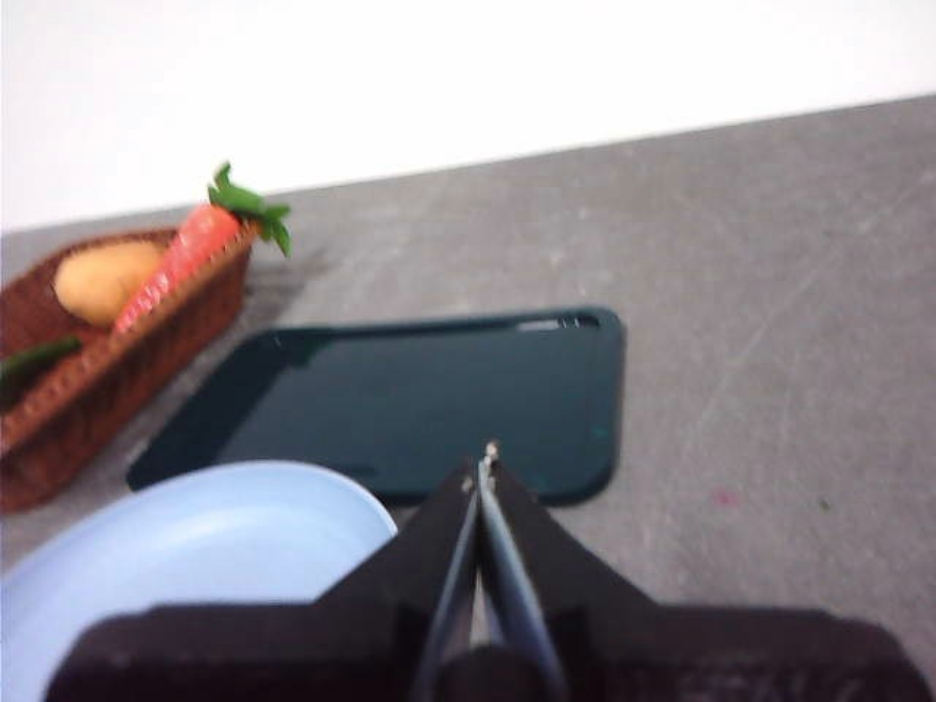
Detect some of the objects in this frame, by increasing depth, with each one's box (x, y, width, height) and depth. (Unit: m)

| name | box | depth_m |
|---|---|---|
| light blue plate | [0, 461, 396, 241] | 0.318 |
| brown wicker basket | [0, 227, 256, 285] | 0.368 |
| dark green tray | [127, 307, 497, 196] | 0.376 |
| green vegetable | [0, 335, 80, 76] | 0.458 |
| yellow potato | [53, 241, 111, 85] | 0.484 |
| red carrot | [114, 164, 176, 168] | 0.487 |
| green vegetable | [208, 162, 83, 94] | 0.505 |

